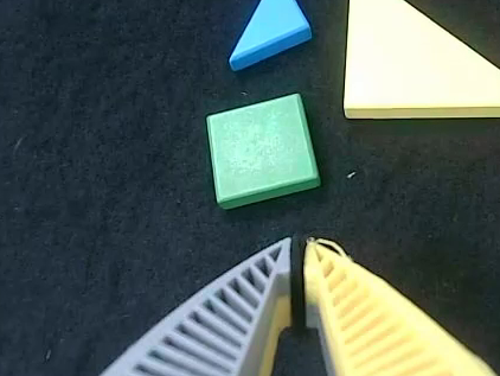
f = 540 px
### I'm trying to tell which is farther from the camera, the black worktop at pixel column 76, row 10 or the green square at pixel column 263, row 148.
black worktop

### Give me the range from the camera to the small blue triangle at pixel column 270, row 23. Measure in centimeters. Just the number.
20.9

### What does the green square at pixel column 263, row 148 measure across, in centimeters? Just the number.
3.5

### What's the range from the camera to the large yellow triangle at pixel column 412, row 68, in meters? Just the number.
0.194

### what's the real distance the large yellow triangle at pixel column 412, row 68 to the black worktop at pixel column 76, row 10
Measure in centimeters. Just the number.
14.8

